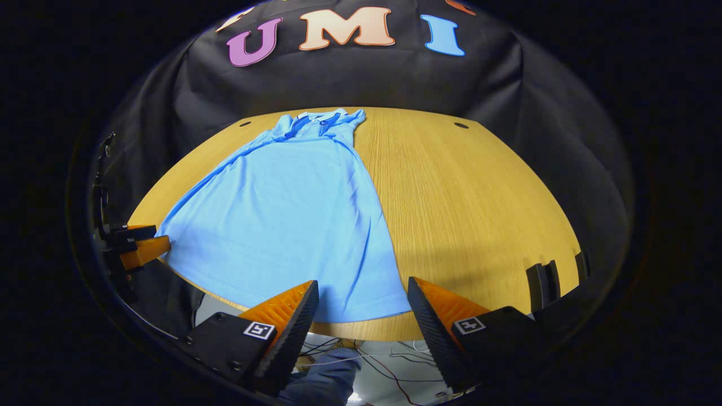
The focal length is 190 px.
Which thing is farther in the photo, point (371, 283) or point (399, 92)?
point (399, 92)

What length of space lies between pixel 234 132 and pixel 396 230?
685mm

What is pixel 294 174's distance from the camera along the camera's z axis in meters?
0.28

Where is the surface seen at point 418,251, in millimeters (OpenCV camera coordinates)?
(62, 55, 186)

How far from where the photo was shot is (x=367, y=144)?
35.9cm

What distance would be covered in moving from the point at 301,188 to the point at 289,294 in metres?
0.19

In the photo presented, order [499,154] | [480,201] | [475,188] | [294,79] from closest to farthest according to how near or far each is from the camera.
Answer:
[480,201] → [475,188] → [499,154] → [294,79]

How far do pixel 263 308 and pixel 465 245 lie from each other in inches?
8.56

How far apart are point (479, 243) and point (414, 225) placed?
0.302ft

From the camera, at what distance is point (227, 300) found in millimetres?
131

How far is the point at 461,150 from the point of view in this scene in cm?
36.0

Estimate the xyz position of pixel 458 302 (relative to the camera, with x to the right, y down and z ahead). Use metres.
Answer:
(0.065, 0.072, 0.093)

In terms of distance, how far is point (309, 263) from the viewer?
17.9 cm

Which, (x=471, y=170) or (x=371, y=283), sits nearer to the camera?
(x=371, y=283)

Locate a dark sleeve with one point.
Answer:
(327,378)

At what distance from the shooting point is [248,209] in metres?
0.23

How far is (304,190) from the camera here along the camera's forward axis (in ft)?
0.84

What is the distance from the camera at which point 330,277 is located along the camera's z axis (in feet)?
0.55

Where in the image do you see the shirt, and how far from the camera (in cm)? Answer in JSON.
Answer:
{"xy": [282, 225], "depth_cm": 21.2}
